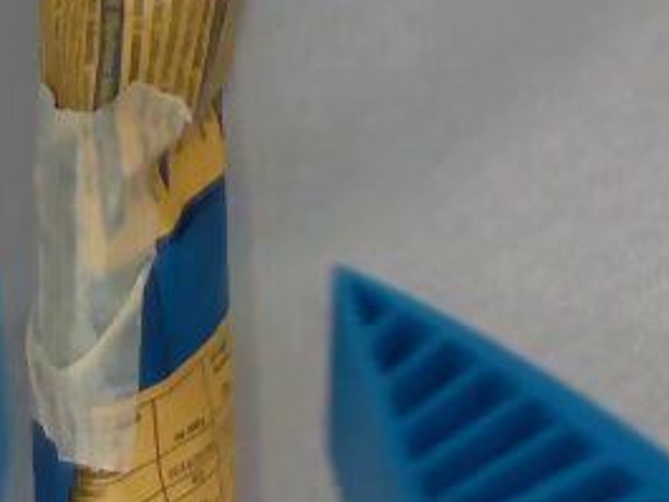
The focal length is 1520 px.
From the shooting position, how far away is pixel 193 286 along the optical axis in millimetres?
231

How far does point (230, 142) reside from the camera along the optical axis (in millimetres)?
248

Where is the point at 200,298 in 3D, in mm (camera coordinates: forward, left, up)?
(234, 20, -7)

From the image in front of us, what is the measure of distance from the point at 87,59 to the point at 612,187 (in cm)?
9.7

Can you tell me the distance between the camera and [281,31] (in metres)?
0.244

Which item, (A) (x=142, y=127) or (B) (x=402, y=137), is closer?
(A) (x=142, y=127)

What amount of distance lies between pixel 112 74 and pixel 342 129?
0.181 ft

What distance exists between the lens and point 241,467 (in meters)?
0.271

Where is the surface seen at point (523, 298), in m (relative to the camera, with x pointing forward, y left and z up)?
(0.265, -0.032, -0.008)

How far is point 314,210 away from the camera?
25.5 cm

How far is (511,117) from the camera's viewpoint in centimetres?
25.4

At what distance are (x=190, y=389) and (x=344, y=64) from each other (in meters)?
0.058

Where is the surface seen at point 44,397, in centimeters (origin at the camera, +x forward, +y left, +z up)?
(23.2, 4.5, -2.3)

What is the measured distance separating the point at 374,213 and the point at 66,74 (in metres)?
0.067

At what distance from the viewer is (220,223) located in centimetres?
24.3

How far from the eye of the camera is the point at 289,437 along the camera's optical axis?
0.885ft

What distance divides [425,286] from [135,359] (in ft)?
0.200

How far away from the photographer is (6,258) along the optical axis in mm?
252

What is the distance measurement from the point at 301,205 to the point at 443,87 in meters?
0.030
